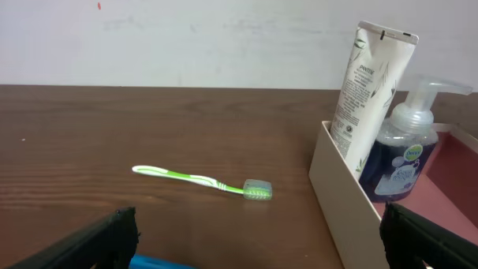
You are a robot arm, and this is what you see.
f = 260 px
**Question:** Is the bottle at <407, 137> right of the claw? (Y/N)
**Answer:** Y

**Question:** If the white tube were moved to the right, would it end up farther from the gripper? (Y/N)
**Answer:** Y

**Question:** So if the green-and-white toothbrush at <256, 191> were to go to where the bottle at <407, 137> is, what's that move in the camera's left/right, up/down and forward/back? Answer in cm.
**Answer:** 16.6cm to the right, 6.8cm up and 3.7cm back

**Question:** Should the gripper move up or down in the image if it needs to get away from the white tube?
**Answer:** down

